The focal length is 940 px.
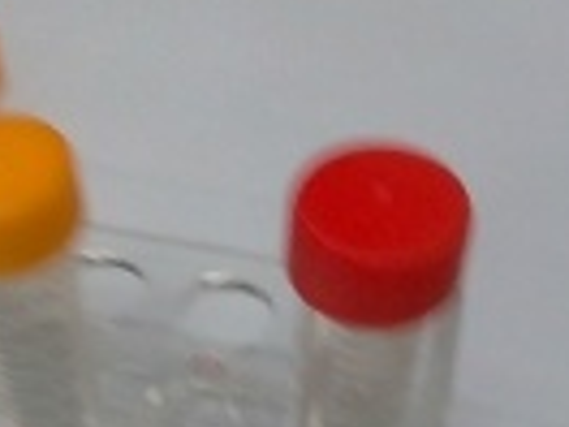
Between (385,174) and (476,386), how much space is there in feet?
0.475

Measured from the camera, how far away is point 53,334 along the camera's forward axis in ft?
0.425

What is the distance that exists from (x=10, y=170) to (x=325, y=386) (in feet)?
0.155

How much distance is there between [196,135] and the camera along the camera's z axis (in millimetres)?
306

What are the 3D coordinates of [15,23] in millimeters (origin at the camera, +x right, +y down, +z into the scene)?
(-102, -72, 350)

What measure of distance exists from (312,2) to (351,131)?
0.254 ft

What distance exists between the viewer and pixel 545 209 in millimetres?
285

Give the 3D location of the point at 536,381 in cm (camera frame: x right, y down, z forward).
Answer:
(6.3, 4.3, 24.1)

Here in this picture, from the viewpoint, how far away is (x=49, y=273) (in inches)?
4.77

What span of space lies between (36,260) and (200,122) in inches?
7.75

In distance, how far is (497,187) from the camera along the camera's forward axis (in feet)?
0.952

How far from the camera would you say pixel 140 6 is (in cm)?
35.8

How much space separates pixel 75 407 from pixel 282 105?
18.9 cm

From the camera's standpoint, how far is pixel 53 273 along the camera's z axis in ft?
0.399

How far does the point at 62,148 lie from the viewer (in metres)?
0.119

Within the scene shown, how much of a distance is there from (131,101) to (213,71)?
3.2 cm

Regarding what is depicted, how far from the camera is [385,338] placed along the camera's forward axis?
108mm

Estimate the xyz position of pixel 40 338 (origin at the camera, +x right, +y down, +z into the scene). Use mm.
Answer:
(-34, 17, 129)
